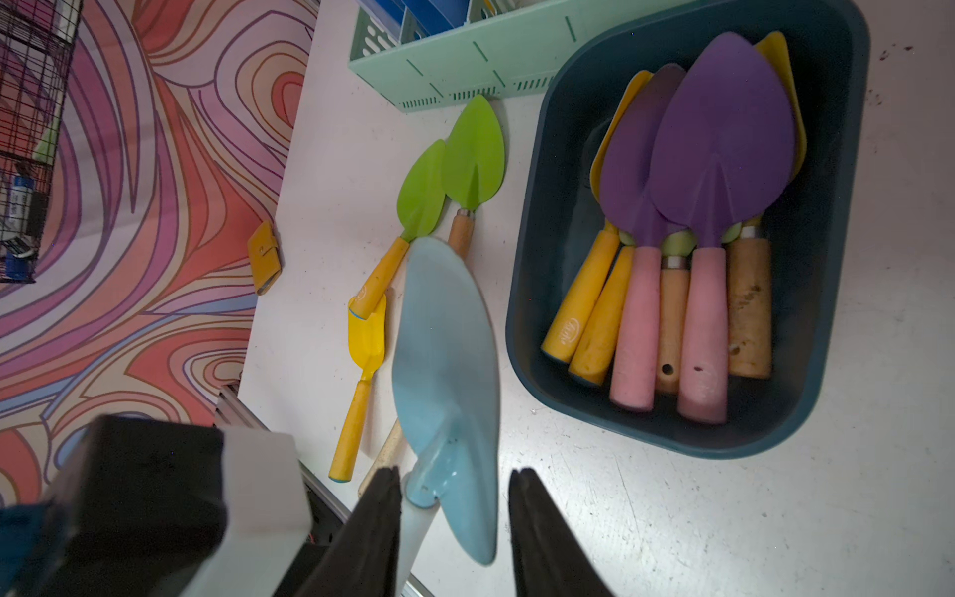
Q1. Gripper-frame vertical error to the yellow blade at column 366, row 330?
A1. down 131 mm

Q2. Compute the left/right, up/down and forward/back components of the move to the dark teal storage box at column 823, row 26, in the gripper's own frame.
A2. right 191 mm / up 129 mm / forward 159 mm

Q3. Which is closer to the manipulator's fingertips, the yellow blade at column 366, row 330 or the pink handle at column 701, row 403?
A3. pink handle

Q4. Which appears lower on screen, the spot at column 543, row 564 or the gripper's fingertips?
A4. the spot at column 543, row 564

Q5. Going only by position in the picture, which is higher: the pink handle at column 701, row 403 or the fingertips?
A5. the pink handle at column 701, row 403

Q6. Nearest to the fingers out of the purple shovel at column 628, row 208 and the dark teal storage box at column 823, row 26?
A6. purple shovel

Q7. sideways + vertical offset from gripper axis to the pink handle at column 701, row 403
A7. right 144 mm / down 56 mm

